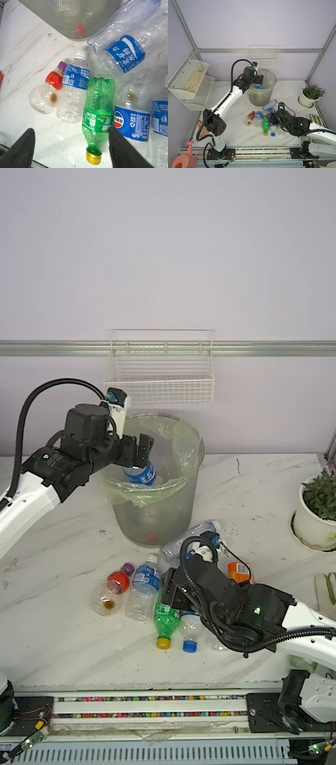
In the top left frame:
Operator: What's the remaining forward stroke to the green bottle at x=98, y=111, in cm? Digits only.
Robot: 8.9
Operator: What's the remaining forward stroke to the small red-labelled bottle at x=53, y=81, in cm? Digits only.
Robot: 18.5
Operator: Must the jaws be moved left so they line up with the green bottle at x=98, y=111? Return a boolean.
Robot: False
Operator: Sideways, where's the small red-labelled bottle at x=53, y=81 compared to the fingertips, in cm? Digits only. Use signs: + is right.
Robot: -4.3
